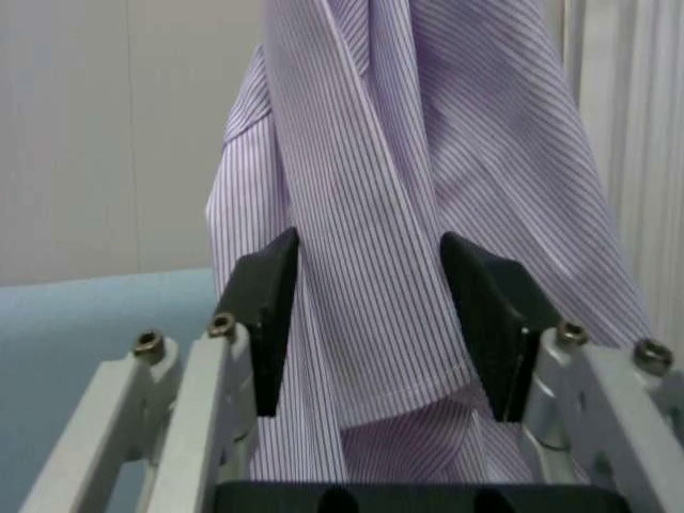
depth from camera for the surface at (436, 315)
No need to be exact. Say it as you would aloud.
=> One hundred thirty-three millimetres.
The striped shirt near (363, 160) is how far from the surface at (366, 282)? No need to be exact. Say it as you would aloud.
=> Thirty-seven millimetres.
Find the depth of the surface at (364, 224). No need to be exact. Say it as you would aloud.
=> One hundred thirty-nine millimetres.
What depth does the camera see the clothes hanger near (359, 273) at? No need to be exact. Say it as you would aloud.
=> Not in the image.
